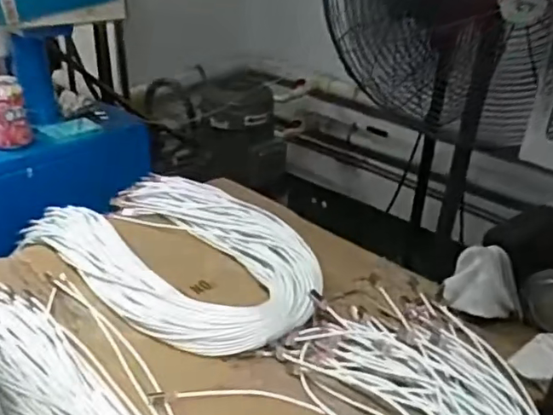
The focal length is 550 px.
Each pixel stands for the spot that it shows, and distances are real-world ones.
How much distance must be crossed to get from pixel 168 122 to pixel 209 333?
65.16 inches

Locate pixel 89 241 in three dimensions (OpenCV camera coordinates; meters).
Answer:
(-0.238, 0.043, 0.704)

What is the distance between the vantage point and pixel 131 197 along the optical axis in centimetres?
87.8

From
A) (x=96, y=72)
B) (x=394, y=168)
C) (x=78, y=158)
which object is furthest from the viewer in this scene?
(x=394, y=168)

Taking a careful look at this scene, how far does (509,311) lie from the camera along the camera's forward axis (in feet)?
2.07

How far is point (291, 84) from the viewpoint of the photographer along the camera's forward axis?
220.7cm

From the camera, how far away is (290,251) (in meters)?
0.71

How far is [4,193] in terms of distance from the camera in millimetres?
939

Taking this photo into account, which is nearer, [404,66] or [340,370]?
[340,370]

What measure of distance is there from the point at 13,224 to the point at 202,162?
0.65 meters

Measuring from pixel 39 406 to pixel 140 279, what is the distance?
181 mm

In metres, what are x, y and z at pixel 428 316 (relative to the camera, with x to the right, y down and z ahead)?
(0.180, 0.130, 0.652)

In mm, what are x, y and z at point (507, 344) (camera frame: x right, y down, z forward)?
(267, 159, 632)

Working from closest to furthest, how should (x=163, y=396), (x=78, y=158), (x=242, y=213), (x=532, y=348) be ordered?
1. (x=163, y=396)
2. (x=532, y=348)
3. (x=242, y=213)
4. (x=78, y=158)

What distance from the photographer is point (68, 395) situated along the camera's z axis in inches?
19.30

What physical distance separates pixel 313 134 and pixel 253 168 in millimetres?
915

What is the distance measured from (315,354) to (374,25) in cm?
138.6

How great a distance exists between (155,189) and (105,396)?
1.357ft

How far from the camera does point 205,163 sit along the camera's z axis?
4.985ft

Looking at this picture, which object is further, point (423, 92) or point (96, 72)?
point (423, 92)

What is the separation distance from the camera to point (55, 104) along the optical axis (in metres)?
1.06

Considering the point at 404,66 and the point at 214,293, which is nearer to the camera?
the point at 214,293

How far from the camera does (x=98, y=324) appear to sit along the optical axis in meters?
0.62
